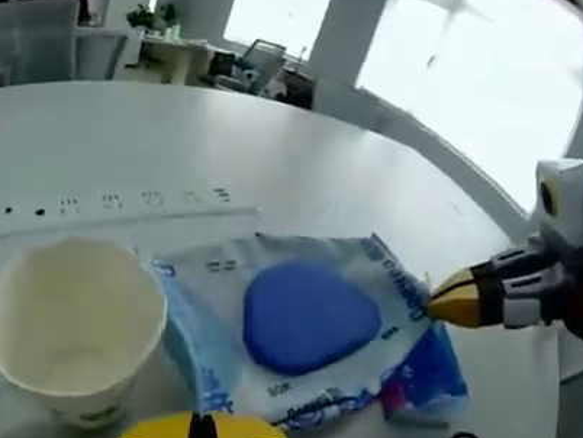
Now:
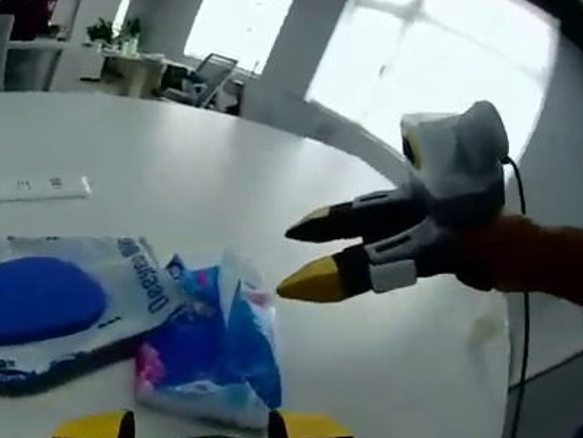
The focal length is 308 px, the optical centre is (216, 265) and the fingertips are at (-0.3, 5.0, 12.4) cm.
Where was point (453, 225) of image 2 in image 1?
[577, 272]
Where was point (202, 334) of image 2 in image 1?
[429, 348]
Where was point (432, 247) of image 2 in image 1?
[555, 290]
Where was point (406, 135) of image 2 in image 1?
[546, 182]
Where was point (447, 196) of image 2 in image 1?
[581, 245]
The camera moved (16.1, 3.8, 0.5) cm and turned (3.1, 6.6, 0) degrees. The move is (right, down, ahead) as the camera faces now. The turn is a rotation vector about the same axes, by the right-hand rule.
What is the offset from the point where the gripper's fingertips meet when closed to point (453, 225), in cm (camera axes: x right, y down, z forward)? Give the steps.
Same point in image 1: (577, 272)
Lens distortion: too large to triangulate
Depth by eye ≈ 15.9 cm
Right of the camera ≈ 15.9 cm
Down from the camera ≈ -2.7 cm
Offset = (right, down, depth) - fingertips = (15.9, -2.7, 15.9) - (-0.3, 5.0, 12.4) = (16.2, -7.7, 3.5) cm
Between the fingers? no
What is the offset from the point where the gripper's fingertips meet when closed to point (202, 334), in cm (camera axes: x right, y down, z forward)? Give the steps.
Same point in image 1: (429, 348)
Lens distortion: too large to triangulate
Depth by eye ≈ 22.3 cm
Right of the camera = (x - centre x) × depth / focal length = (202 - 216) × 22.3 / 308 = -1.0 cm
Down from the camera = (y - centre y) × depth / focal length = (334 - 265) × 22.3 / 308 = 5.0 cm
Offset = (right, down, depth) - fingertips = (-1.0, 5.0, 22.3) - (-0.3, 5.0, 12.4) = (-0.7, 0.0, 9.9) cm
Between the fingers? no
